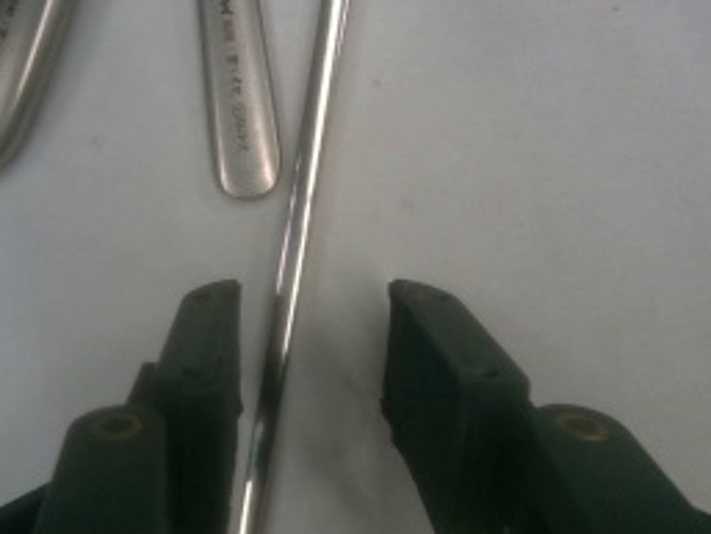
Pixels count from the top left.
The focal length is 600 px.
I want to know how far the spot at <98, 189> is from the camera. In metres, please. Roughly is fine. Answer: 0.11 metres.
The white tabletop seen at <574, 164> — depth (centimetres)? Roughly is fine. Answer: 12 centimetres.
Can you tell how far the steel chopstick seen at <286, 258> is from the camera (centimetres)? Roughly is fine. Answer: 12 centimetres.
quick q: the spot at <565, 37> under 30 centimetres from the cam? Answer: Yes.
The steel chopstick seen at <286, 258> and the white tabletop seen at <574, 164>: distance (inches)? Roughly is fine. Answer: 2 inches.
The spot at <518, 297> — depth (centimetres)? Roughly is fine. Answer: 12 centimetres.
